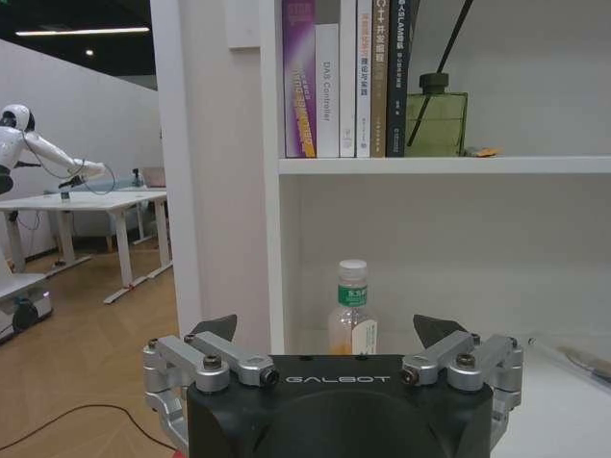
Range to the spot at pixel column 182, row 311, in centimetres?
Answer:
78.2 cm
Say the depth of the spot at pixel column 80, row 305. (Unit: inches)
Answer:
109.2 in
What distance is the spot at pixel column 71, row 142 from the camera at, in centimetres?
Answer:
418.9 cm
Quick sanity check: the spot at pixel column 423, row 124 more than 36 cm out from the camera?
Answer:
yes
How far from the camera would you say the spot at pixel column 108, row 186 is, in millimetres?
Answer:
4039 mm
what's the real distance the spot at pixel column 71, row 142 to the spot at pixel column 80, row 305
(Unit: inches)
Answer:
89.7 in
